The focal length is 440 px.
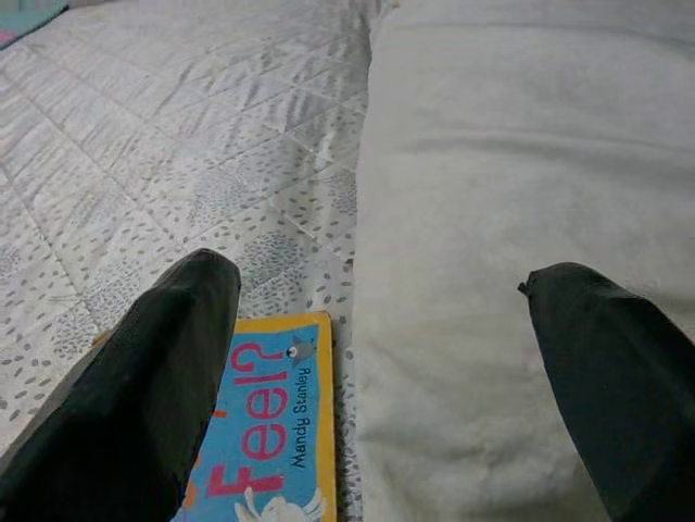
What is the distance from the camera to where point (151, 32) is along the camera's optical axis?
38.80 inches

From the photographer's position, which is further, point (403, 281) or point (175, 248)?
point (175, 248)

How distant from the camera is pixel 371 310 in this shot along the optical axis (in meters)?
0.233

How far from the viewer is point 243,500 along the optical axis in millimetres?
257

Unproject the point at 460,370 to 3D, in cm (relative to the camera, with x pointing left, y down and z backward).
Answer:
(-4.9, 5.0, -19.5)

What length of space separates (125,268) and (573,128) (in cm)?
39.7

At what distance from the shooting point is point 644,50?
0.219m

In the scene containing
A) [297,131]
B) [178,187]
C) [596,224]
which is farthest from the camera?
[297,131]

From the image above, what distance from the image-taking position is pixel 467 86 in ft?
0.867

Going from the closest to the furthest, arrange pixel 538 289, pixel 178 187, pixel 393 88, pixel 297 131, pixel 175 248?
pixel 538 289 < pixel 393 88 < pixel 175 248 < pixel 178 187 < pixel 297 131

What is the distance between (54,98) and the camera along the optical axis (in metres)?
0.792

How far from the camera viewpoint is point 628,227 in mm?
179

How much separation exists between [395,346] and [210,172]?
39.4 cm

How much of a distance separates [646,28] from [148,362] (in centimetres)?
28.3

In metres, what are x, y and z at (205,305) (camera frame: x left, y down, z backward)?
(0.026, 0.009, -0.078)

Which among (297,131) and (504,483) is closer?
(504,483)

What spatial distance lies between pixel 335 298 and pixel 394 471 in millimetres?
177

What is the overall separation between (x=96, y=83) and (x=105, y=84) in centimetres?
3.0

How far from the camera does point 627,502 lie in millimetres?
71

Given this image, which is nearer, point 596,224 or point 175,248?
point 596,224

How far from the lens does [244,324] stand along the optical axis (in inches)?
13.88

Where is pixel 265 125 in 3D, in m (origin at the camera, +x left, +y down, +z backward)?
(0.115, -0.176, -0.591)
